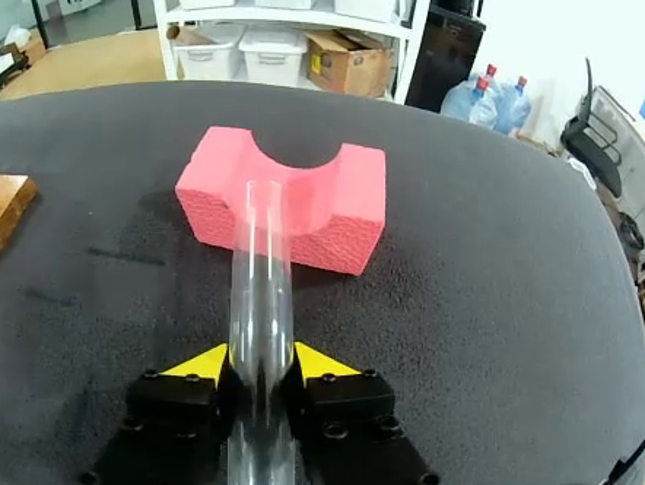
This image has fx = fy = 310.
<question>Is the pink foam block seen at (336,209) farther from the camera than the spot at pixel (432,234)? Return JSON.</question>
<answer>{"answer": false}</answer>
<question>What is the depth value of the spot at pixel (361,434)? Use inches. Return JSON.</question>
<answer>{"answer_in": 2.6}</answer>
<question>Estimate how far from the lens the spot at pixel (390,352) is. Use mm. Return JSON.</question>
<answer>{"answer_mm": 124}</answer>
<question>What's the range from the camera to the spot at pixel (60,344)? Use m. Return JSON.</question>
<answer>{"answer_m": 0.095}</answer>
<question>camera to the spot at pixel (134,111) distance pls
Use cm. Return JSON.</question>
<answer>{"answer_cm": 19.5}</answer>
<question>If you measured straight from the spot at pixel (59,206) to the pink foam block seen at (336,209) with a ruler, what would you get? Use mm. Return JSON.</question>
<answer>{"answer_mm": 163}</answer>
